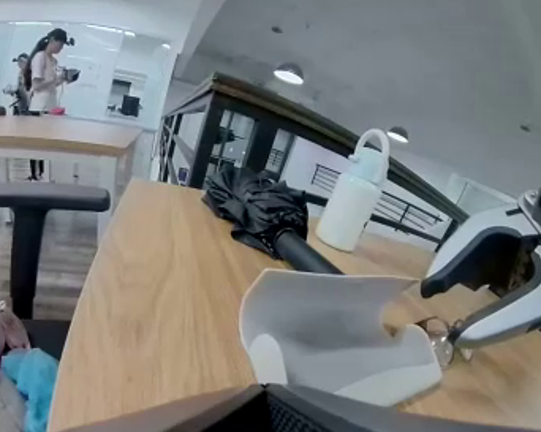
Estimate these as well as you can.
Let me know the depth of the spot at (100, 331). 11.1 centimeters
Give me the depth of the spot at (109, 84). 374.2 centimeters
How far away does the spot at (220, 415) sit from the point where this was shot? 6.4 centimeters
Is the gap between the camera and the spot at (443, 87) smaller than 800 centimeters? yes
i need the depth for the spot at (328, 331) 17.1 centimeters
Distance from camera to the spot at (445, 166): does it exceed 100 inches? yes
